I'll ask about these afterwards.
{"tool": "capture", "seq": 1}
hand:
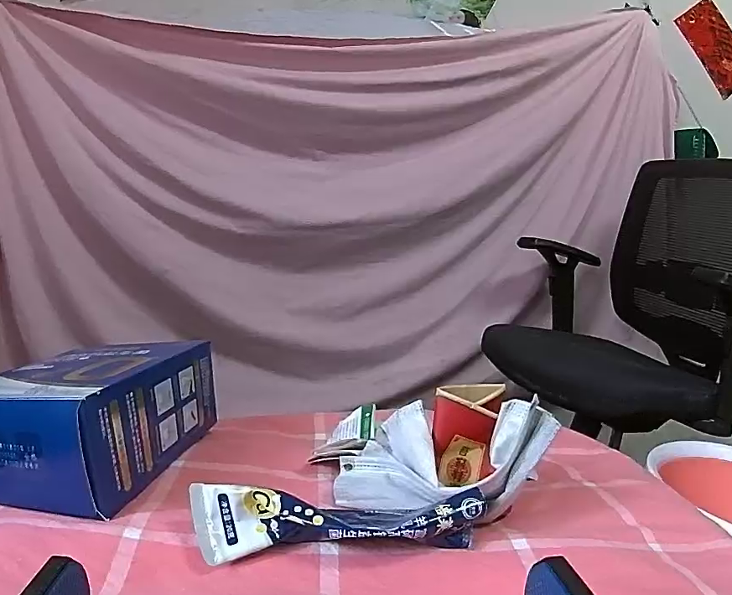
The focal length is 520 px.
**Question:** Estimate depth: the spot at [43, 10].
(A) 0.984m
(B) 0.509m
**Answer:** (A)

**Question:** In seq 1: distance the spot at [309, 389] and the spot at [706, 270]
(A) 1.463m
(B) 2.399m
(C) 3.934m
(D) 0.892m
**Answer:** (D)

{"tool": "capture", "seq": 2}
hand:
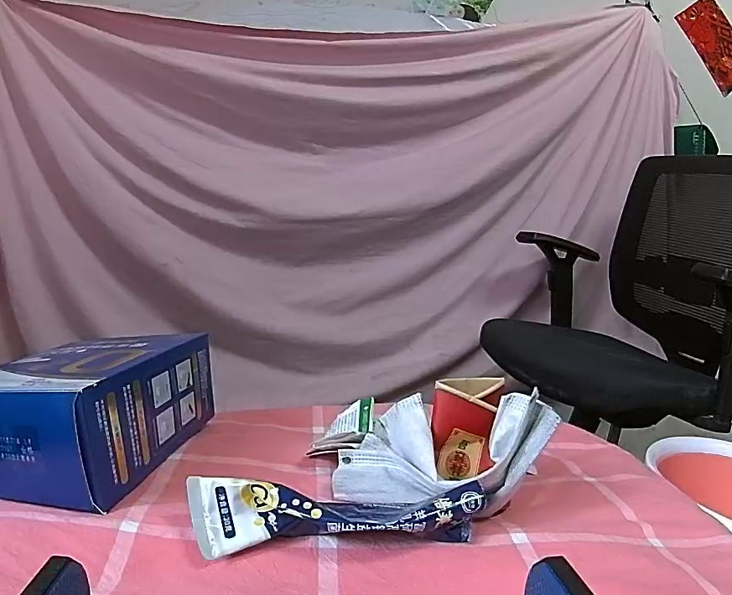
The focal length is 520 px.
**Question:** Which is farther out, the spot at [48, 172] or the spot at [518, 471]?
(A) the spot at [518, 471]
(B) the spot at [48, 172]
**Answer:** (B)

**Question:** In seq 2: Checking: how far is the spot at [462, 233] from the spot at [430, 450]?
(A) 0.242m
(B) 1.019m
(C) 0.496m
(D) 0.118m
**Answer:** (B)

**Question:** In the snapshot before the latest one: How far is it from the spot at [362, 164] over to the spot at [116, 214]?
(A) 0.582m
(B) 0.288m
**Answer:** (A)

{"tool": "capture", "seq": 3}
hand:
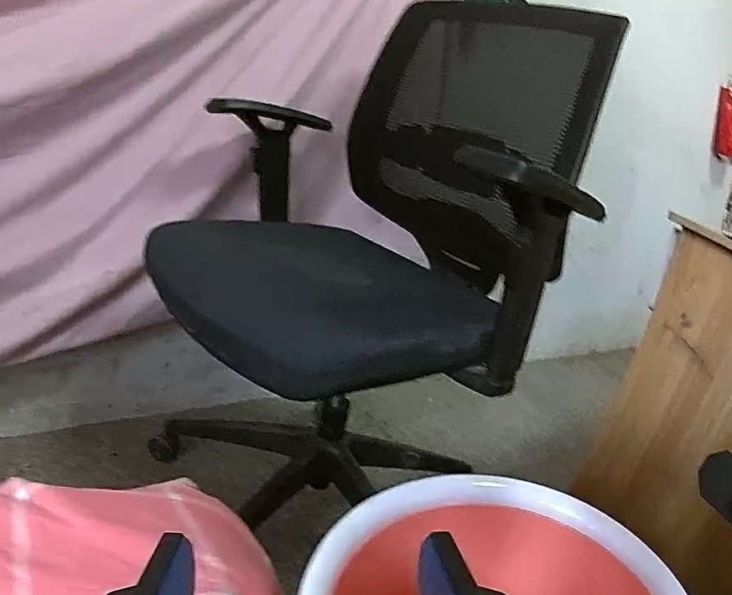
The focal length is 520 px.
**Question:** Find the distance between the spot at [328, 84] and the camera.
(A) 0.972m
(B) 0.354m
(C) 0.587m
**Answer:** (A)

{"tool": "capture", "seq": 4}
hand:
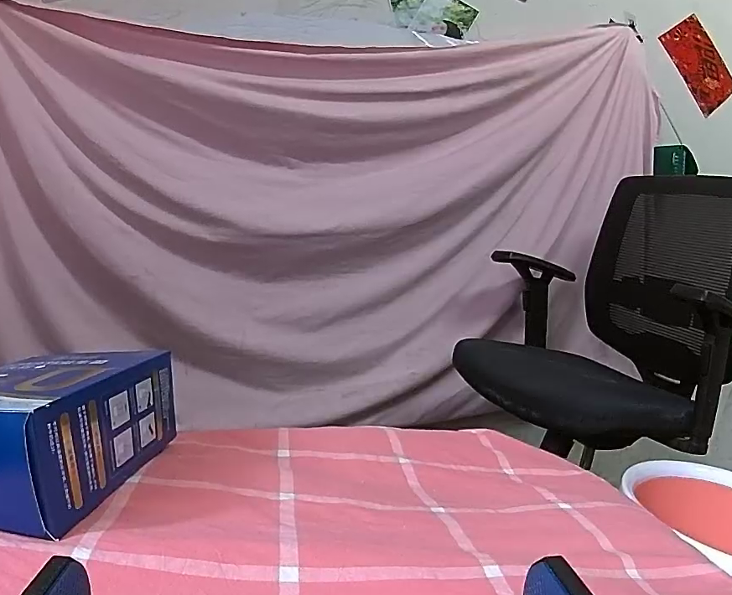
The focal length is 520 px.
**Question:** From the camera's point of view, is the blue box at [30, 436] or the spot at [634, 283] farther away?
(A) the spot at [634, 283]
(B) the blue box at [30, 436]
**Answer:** (A)

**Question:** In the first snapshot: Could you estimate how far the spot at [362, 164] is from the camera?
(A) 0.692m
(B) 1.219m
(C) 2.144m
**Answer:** (B)

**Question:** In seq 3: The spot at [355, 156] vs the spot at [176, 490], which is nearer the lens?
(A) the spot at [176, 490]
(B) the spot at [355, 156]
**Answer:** (A)

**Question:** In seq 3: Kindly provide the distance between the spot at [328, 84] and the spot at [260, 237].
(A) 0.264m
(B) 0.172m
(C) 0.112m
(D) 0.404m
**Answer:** (D)

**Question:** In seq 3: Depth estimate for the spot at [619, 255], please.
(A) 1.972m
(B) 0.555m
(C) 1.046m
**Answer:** (A)

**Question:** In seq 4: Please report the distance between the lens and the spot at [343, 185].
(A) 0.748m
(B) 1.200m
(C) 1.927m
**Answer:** (B)

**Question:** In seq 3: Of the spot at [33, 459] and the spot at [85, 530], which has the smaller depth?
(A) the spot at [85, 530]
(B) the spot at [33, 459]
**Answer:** (A)

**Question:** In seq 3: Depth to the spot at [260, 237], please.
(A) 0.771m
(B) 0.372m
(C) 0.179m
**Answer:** (A)

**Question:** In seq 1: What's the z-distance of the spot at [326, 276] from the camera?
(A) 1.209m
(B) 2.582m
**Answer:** (A)

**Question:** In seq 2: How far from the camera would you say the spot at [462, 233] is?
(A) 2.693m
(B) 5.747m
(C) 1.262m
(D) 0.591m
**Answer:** (C)

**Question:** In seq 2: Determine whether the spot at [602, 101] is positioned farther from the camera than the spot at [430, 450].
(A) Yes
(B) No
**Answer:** (A)

